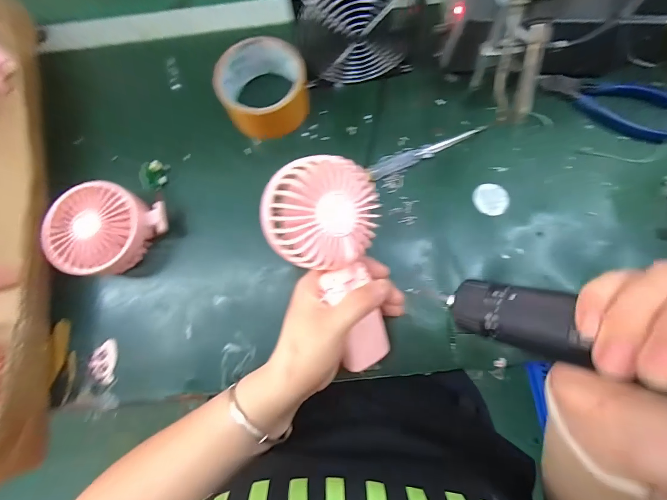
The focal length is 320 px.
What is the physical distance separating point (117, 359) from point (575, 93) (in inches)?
21.48

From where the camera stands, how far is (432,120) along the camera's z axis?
1.149 feet

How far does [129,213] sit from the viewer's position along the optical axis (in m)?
0.30

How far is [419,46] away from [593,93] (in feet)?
0.61

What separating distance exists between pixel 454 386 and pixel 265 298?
0.808ft

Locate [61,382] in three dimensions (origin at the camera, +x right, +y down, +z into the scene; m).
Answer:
(-0.268, 0.131, 0.314)

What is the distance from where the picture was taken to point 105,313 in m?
0.33

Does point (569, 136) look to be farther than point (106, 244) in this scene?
Yes

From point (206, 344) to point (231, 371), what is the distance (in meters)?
0.04

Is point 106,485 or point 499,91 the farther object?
point 106,485

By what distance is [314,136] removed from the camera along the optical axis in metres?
0.36

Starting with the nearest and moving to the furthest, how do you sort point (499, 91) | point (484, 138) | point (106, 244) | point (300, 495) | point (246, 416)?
point (300, 495), point (499, 91), point (246, 416), point (106, 244), point (484, 138)

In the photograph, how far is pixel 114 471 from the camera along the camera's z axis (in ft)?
0.91

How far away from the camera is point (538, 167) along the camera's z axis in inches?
13.11

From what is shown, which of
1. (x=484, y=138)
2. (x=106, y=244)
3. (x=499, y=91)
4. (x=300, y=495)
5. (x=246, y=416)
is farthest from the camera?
(x=484, y=138)

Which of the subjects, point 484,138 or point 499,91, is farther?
point 484,138

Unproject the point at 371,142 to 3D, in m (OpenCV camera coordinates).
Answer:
(0.042, -0.119, 0.351)

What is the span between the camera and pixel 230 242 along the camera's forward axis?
350mm

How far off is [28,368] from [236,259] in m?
0.20

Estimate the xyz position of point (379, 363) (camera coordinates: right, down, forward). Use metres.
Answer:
(0.045, 0.111, 0.309)

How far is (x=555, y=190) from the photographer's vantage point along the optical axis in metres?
0.33

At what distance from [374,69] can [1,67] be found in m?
0.43

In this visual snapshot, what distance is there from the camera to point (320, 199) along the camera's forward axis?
0.23m
